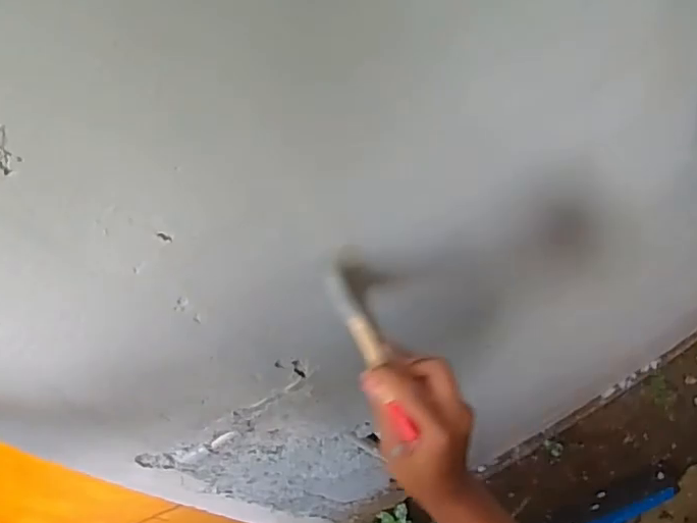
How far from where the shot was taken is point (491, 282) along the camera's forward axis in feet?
2.550

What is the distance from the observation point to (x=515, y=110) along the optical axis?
51.7cm

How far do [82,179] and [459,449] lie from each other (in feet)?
1.252

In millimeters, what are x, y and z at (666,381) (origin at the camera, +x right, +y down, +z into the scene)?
(880, 346, 1566)

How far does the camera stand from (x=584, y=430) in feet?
5.119

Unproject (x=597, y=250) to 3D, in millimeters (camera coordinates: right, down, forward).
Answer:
(357, -12, 854)

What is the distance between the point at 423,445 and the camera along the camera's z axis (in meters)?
0.506

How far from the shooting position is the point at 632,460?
148.2cm

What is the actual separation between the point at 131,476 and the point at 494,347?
588 millimetres

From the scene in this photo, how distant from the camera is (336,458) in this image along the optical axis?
105.9cm

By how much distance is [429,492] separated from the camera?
52.1 cm

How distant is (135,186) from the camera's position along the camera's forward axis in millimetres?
427

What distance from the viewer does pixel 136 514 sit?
129.7 centimetres

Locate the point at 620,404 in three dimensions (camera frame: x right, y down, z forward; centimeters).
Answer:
(73.6, 39.6, 155.9)
